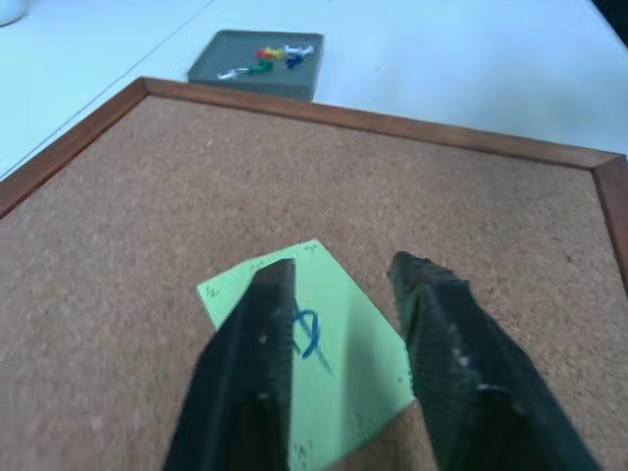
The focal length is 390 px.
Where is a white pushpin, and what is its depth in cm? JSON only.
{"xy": [301, 51], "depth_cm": 30.6}
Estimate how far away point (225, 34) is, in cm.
32.3
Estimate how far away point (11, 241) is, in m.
0.162
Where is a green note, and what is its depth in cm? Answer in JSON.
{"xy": [351, 388], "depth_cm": 12.2}
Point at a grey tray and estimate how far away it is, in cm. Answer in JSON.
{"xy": [232, 49], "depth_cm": 31.1}
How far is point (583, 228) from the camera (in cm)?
16.9
